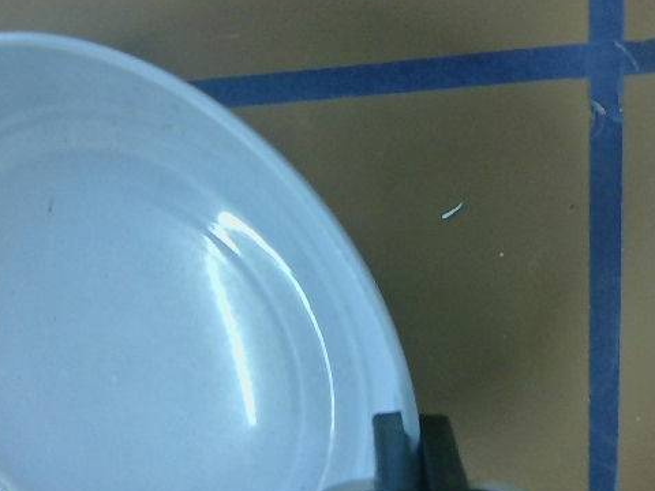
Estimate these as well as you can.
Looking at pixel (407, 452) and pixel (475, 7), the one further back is pixel (475, 7).
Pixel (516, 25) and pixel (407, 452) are 5.1 inches apart.
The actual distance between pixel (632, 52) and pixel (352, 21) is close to 3.4 inches.
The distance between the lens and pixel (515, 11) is 7.4 inches.
